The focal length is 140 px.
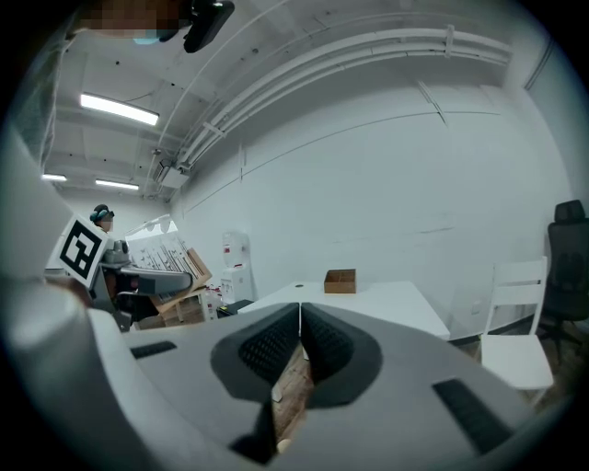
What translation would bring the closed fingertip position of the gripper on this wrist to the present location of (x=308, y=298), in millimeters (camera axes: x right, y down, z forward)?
(74, 316, 655)

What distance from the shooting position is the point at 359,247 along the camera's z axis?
106.3 centimetres

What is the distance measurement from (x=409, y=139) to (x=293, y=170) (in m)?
1.135

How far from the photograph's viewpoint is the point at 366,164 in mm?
1037

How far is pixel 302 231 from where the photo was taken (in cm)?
131.3

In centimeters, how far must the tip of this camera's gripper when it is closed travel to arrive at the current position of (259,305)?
72.5

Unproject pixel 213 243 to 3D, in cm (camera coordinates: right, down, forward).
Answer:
(-140.3, 14.1, 211.0)

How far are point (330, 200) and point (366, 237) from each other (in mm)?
444

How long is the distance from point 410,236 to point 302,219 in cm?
93.3

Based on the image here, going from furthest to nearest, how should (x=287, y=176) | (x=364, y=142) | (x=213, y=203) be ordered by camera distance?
(x=213, y=203) → (x=287, y=176) → (x=364, y=142)

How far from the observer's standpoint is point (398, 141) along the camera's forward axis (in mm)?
894

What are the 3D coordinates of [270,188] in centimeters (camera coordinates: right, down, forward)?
(-30.9, -53.4, 152.2)

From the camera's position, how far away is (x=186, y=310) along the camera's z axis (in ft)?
6.482

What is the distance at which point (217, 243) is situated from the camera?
6.669 feet

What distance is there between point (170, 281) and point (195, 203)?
3.210 metres

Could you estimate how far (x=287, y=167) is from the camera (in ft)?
4.650

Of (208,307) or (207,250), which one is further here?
(207,250)

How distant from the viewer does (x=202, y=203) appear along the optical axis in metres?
2.353

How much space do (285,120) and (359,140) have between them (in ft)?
3.280

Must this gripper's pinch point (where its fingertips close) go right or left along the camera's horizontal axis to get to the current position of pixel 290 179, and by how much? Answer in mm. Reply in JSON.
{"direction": "left", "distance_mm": 65}

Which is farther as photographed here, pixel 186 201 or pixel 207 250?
pixel 186 201

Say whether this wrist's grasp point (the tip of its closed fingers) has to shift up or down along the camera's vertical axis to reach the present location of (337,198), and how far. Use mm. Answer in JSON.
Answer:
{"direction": "up", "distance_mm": 371}

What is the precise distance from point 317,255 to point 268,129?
174.9cm

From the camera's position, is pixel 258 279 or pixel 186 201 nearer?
pixel 258 279

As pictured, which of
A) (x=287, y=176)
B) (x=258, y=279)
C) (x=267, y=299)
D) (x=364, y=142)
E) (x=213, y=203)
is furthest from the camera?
(x=213, y=203)

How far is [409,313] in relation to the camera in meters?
0.421

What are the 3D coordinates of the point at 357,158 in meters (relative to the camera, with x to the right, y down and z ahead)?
(0.527, -0.668, 1.073)
